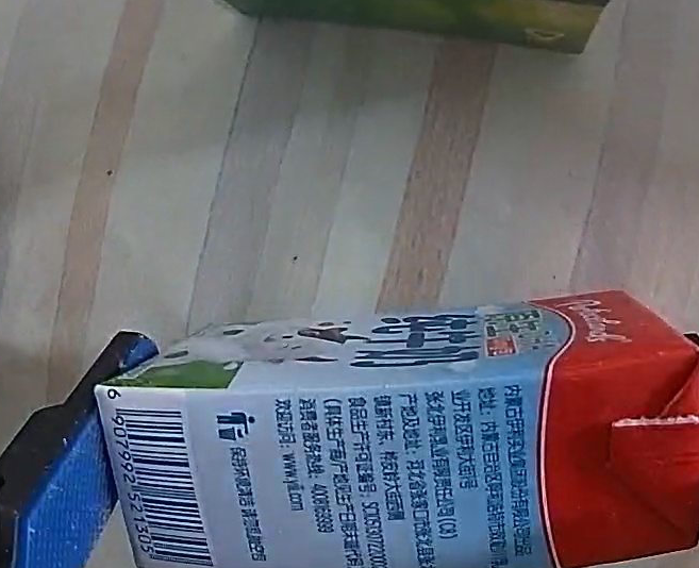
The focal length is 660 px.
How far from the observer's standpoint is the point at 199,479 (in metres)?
0.090

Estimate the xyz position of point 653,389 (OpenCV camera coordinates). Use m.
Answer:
(0.038, 0.015, 0.077)

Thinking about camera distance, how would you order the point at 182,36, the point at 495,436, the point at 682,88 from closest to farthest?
the point at 495,436, the point at 682,88, the point at 182,36

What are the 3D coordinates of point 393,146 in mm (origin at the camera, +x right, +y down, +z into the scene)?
(9, -29, 138)

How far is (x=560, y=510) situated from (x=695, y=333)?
0.067 metres

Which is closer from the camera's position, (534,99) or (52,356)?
(534,99)

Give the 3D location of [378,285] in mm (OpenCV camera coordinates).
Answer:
(6, 0, 141)

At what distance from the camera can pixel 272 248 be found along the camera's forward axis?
0.146 metres

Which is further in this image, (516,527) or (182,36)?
(182,36)

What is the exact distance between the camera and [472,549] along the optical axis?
0.274 ft

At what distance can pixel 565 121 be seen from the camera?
0.129 metres

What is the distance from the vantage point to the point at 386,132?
0.138 m

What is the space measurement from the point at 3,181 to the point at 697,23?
0.180 meters

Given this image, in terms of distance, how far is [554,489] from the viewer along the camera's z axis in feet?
0.265

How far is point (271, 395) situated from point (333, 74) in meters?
0.081

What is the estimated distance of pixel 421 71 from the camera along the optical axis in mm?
135

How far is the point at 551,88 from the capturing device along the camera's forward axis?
0.129 meters

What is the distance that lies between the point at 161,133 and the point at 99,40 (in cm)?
3.3

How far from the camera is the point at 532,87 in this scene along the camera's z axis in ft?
0.427

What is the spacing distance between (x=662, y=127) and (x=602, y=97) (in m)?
0.014

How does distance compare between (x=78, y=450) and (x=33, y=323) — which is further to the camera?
(x=33, y=323)

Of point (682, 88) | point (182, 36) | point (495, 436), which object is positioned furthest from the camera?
point (182, 36)

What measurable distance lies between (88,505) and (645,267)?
113 millimetres
